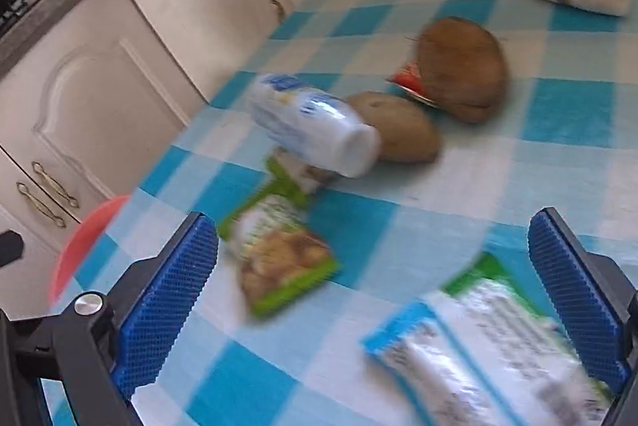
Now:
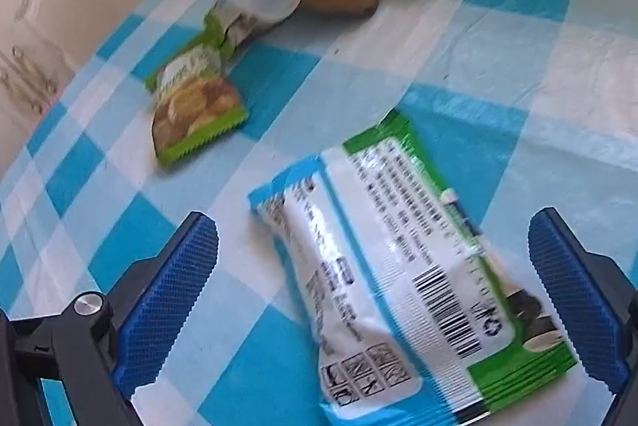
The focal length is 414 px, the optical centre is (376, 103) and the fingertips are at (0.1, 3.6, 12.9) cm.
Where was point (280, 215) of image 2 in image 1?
[403, 359]
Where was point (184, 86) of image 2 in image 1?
[267, 239]
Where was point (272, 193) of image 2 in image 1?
[387, 339]
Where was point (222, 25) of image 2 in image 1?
[290, 173]
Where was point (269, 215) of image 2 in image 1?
[390, 359]
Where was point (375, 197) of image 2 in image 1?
[486, 332]
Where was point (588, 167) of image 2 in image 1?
out of view
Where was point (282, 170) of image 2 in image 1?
[389, 316]
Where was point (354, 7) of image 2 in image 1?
[421, 154]
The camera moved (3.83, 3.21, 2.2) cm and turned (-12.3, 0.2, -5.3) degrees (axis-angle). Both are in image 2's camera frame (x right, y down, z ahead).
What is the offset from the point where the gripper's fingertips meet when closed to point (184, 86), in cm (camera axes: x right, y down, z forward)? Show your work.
Same point in image 1: (267, 239)
Lens distortion: too large to triangulate
Depth by eye: about 21.1 cm
Right of the camera: about -10.6 cm
Down from the camera: about -0.9 cm
Offset = (right, down, depth) - fingertips = (-10.6, -0.9, 21.1) - (0.1, 3.6, 12.9) = (-10.7, -4.5, 8.2) cm
If I closed now, would that point be between the fingertips? no
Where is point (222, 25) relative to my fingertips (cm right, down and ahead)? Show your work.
Same point in image 1: (290, 173)
Lens distortion: too large to triangulate
Depth by eye: about 24.3 cm
Right of the camera: about -9.6 cm
Down from the camera: about -4.8 cm
Offset = (right, down, depth) - fingertips = (-9.6, -4.8, 24.3) - (0.1, 3.6, 12.9) = (-9.7, -8.4, 11.4) cm
If I closed now, would that point be between the fingertips? no
